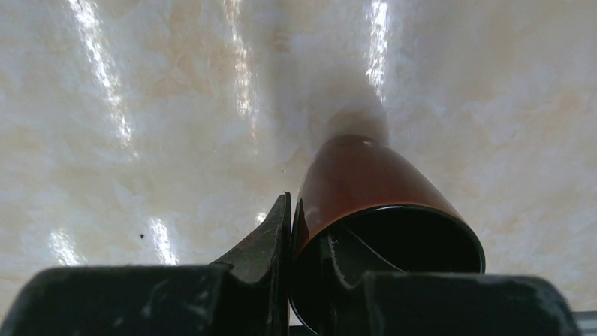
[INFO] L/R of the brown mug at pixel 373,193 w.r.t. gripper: right
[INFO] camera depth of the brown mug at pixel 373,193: 11cm
